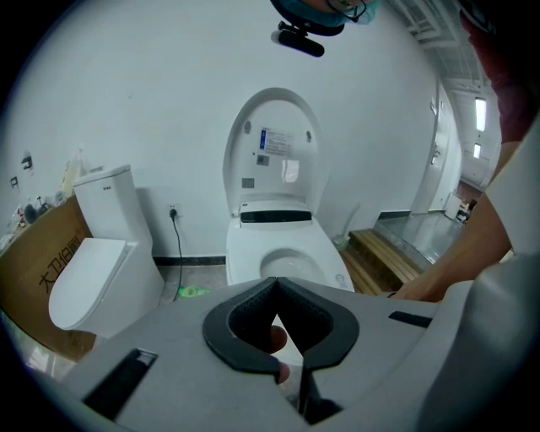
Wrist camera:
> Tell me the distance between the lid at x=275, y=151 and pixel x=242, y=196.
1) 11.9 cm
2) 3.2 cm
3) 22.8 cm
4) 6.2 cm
3
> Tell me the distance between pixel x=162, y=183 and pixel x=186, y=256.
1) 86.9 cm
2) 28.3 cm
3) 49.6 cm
3
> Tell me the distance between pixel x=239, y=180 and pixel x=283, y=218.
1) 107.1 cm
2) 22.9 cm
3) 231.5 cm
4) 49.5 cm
2
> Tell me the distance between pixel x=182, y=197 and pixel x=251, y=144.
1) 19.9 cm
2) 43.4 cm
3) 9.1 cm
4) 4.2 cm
2
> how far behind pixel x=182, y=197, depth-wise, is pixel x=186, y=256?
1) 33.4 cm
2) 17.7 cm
2
